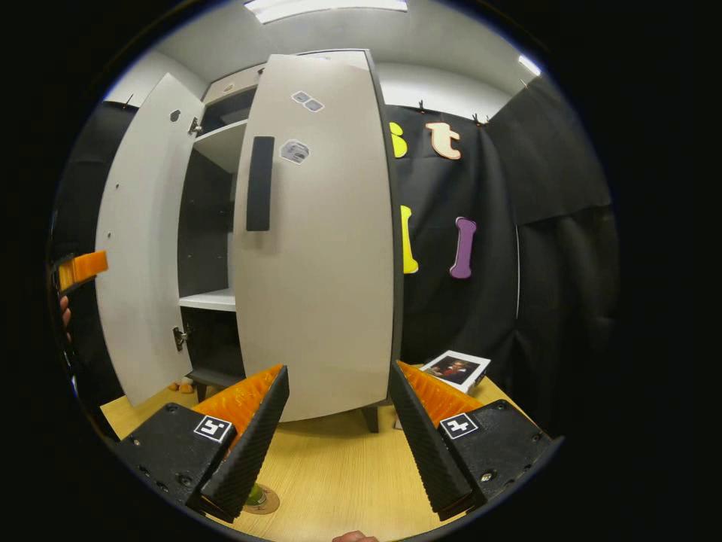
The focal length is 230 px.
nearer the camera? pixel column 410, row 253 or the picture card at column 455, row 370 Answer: the picture card at column 455, row 370
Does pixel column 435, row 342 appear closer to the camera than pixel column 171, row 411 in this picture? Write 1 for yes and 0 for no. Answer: 0
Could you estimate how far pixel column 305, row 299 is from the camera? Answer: around 285 millimeters
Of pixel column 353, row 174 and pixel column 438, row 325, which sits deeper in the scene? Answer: pixel column 438, row 325
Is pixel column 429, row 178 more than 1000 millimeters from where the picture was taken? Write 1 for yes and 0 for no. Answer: 0
